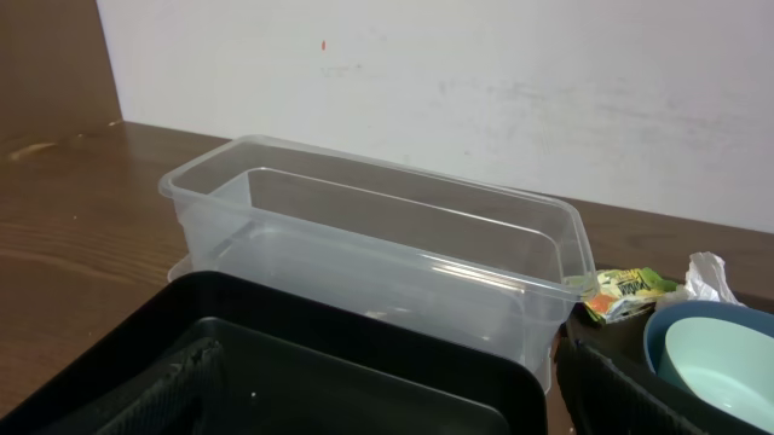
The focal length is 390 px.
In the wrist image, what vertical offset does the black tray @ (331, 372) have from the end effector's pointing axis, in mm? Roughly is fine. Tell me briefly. Looks like 154 mm down.
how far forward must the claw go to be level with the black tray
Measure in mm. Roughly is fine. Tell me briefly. 135 mm along the approach axis.
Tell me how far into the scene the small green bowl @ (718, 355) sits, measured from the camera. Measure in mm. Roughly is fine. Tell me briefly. 304 mm from the camera.
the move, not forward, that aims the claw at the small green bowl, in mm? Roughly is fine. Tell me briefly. Jog 258 mm to the right and 159 mm down.
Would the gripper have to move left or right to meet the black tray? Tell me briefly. For the black tray, it's left.
